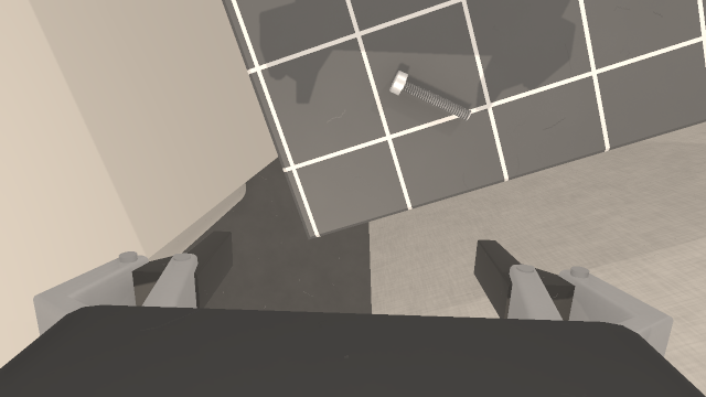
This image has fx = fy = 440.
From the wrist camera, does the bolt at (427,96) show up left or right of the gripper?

right

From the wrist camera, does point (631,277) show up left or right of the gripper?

right

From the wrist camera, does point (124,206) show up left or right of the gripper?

left

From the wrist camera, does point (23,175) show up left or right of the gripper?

left

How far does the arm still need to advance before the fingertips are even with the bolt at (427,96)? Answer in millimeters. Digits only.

88

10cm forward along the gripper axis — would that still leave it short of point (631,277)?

yes

